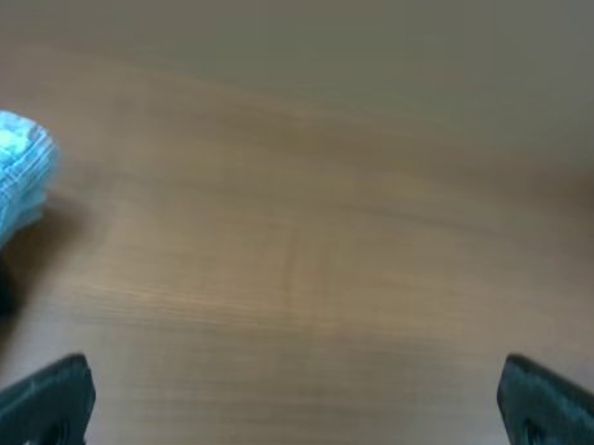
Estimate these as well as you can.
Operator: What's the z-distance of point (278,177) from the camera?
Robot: 46.9 centimetres
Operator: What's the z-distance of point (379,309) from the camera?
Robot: 36.9 centimetres
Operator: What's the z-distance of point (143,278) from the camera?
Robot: 33.0 centimetres
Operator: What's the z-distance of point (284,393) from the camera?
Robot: 29.2 centimetres
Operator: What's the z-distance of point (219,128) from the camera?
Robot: 50.7 centimetres
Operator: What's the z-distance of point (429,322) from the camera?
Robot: 37.2 centimetres
